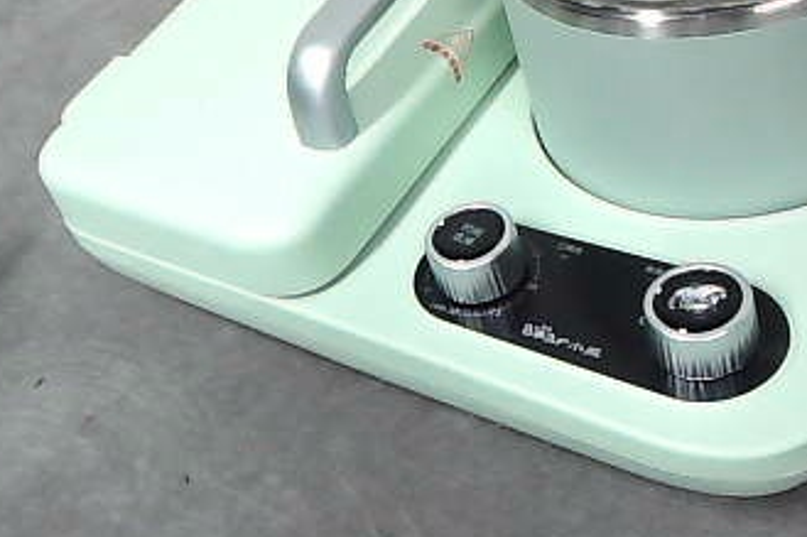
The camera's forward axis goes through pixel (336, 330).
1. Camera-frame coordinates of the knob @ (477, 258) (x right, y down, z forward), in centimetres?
4.9, -2.5, 38.5
